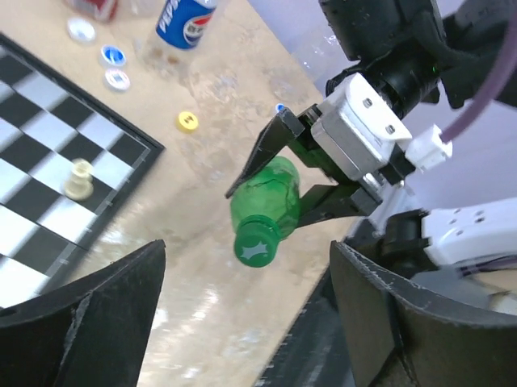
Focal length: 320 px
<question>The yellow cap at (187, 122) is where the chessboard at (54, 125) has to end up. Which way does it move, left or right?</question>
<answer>Right</answer>
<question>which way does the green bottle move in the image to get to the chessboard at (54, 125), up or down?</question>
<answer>Up</answer>
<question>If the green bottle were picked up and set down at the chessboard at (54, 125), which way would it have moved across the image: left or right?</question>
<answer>Left</answer>
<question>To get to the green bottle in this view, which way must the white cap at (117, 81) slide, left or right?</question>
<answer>Right</answer>
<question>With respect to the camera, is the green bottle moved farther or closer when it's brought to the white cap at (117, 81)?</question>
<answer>Farther</answer>
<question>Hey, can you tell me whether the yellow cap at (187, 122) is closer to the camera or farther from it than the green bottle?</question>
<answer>Farther</answer>
